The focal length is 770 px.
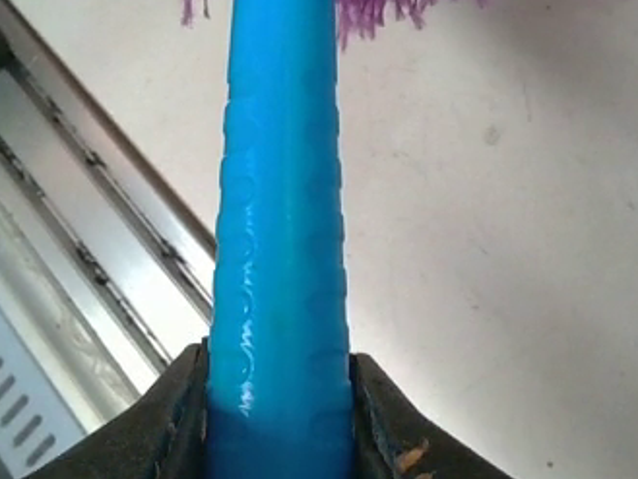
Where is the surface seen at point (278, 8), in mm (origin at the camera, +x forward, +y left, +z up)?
(122, 6, 36)

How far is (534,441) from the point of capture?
256 mm

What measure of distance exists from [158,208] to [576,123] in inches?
6.47

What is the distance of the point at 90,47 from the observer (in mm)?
341

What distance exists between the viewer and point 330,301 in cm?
11.3

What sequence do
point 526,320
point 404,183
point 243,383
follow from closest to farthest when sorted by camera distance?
point 243,383 < point 526,320 < point 404,183

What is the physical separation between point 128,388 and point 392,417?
0.221m

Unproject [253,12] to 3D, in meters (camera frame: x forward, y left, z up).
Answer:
(0.123, 0.011, 0.036)

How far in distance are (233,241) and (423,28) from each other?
0.669 feet

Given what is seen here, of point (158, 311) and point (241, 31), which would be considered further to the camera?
point (158, 311)

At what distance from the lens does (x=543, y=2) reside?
0.922ft

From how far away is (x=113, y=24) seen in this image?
339 mm

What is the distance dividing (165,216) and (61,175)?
0.057 m

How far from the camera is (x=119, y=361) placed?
0.308m

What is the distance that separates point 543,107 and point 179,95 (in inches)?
5.74

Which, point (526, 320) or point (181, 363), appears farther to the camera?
point (526, 320)

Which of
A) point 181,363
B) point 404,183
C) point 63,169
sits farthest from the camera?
point 63,169

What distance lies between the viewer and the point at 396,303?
0.278 metres

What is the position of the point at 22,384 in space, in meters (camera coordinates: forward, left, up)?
(0.320, 0.127, -0.062)

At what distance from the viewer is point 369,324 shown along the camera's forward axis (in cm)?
28.0

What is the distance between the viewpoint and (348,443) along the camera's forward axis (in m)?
0.106

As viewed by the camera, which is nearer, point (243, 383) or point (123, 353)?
point (243, 383)
